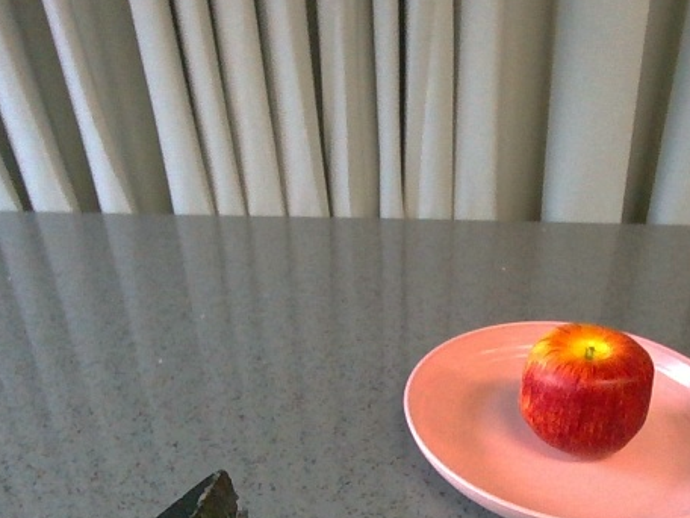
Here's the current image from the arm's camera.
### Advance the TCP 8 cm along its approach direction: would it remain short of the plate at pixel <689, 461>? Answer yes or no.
yes

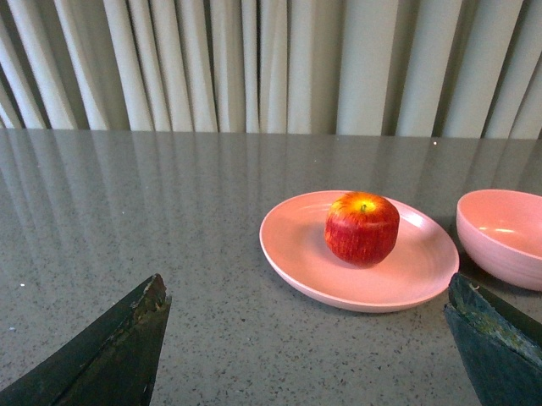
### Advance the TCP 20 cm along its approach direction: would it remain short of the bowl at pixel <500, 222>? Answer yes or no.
yes

